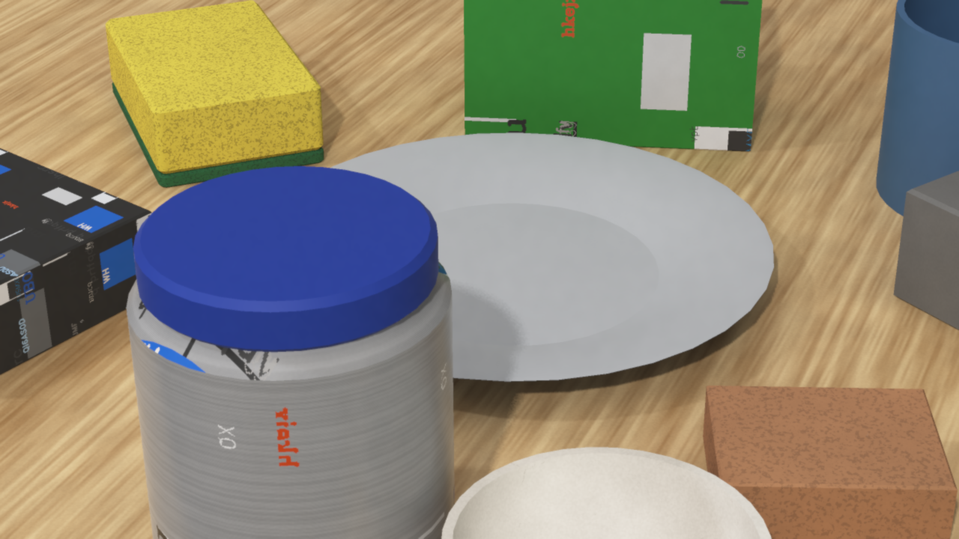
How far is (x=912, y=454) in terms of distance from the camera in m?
0.540

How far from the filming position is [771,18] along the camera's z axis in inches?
36.05

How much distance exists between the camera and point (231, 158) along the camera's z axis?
75.1 cm

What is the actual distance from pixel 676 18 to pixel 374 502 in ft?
1.109

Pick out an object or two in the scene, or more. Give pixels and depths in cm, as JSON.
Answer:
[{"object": "jar", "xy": [294, 359], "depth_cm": 45.2}, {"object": "plate", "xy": [578, 251], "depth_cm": 68.9}]

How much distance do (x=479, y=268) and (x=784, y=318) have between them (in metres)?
0.116

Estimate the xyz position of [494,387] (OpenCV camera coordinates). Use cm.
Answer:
(0.5, 4.0, 61.3)

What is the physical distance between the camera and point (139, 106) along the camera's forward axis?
76.0 centimetres

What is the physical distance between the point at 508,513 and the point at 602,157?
261 mm

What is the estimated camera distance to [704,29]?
2.462 feet

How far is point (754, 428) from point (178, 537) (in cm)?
18.0

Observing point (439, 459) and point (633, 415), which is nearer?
point (439, 459)

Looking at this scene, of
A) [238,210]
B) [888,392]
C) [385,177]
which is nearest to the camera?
[238,210]

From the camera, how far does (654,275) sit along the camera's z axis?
672 mm

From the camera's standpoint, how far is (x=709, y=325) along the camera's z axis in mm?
619

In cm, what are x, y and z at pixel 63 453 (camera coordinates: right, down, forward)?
(-13.5, 6.0, 57.9)

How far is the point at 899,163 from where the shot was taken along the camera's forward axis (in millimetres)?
717

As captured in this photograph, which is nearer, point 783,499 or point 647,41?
point 783,499
